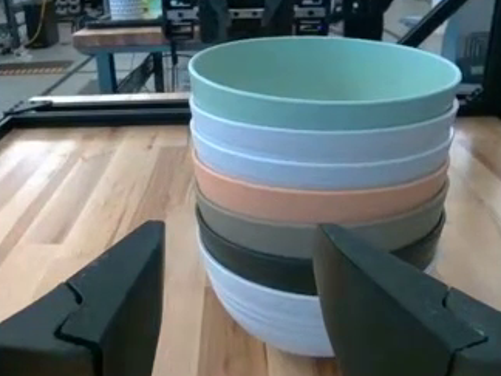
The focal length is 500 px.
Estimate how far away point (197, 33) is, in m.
0.569
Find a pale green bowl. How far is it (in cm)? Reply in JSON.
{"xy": [328, 84], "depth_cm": 35.0}
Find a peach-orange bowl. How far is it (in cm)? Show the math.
Position in the image: (269, 203)
Opposite edges: (198, 186), (435, 196)
Apparent size = sqrt((435 - 198)^2 + (196 - 186)^2) = 237 px
Actual size ≈ 12.5 cm
Distance from the camera = focal length * actual size / apparent size = 500 * 12.5 / 237 = 26.4 cm
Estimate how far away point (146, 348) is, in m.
0.085
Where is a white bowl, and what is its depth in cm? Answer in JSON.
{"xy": [297, 146], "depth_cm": 23.2}
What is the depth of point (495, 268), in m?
0.399
